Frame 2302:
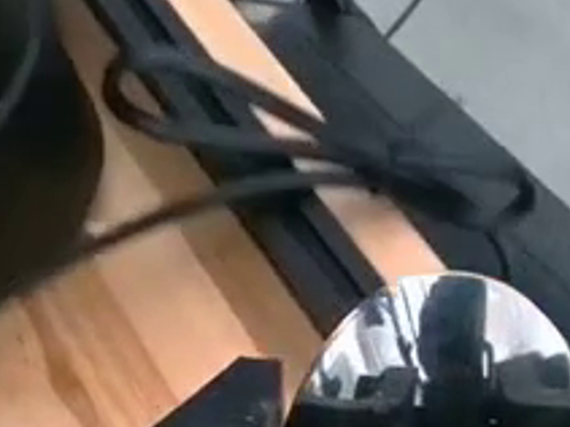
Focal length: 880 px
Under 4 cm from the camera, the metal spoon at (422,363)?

Nope.

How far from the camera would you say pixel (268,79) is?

26.4 cm.

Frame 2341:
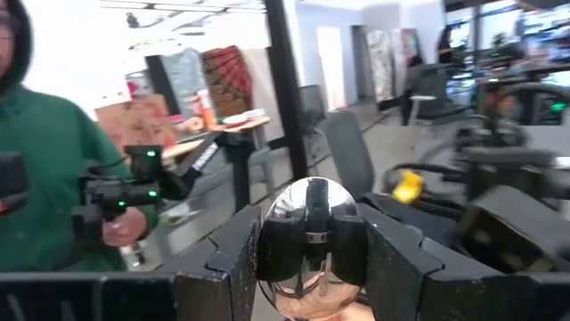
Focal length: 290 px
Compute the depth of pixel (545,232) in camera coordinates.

16.3 cm.

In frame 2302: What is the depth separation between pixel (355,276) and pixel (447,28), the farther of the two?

98.5 cm.

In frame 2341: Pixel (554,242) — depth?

15.7 cm.

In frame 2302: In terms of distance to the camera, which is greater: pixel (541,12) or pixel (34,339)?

Pixel (541,12).

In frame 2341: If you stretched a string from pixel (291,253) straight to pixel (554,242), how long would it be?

16.2 cm.

